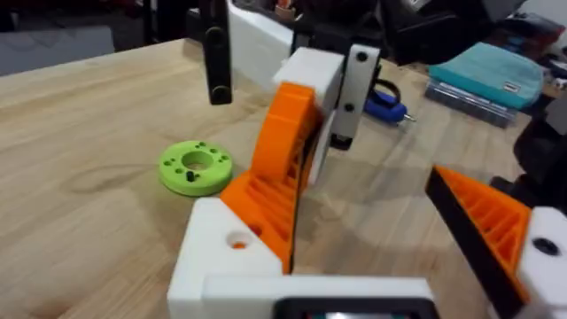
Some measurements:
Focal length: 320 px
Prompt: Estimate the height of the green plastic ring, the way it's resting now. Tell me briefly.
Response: It's 27 mm tall.

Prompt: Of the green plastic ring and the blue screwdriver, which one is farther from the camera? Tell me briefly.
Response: The blue screwdriver lies farther out.

